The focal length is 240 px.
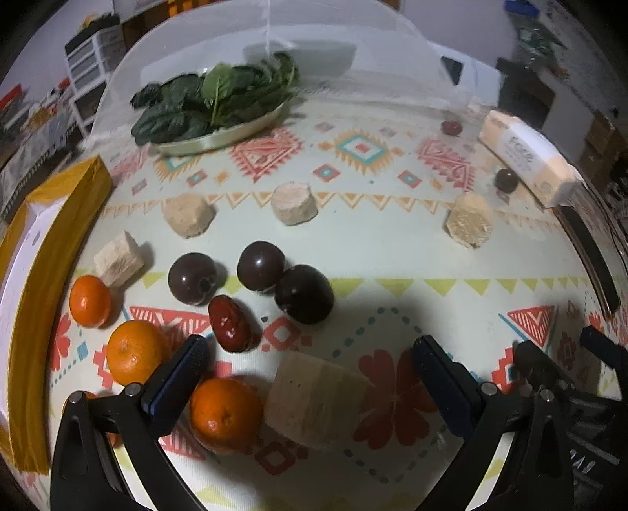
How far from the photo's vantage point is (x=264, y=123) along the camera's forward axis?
216 mm

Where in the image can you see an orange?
(226, 415)

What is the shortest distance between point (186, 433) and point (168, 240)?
12.6 cm

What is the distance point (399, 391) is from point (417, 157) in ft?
0.684

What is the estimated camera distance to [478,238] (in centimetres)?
13.7

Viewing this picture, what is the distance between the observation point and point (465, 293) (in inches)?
5.05

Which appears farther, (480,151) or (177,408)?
(480,151)

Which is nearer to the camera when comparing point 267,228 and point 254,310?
point 254,310

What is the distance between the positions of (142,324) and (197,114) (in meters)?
0.209

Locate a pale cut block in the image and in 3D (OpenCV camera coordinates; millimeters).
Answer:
(318, 401), at (2, 47, 75)

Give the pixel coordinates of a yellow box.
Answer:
[43, 252]

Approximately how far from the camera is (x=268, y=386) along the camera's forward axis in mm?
104

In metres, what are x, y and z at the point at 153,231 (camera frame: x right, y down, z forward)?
(-0.121, -0.027, 0.155)

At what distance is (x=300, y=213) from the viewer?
0.480 ft

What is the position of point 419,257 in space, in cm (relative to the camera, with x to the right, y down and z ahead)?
(6.9, -0.6, 14.2)

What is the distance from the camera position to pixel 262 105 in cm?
19.2

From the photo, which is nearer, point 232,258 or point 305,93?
point 232,258

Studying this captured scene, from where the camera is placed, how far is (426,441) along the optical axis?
0.281ft

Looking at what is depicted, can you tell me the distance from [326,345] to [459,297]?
0.284 feet

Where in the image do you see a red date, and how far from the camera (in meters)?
(230,324), 0.101 meters

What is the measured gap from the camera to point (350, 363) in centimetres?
11.0
